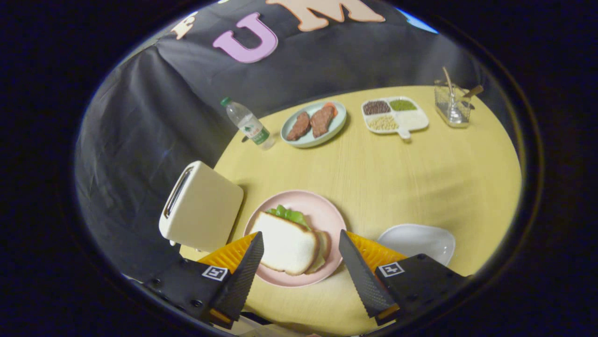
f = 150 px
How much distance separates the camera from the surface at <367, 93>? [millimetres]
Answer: 426 mm.
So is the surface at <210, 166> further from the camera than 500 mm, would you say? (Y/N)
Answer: Y.
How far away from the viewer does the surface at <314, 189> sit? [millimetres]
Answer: 317 mm.
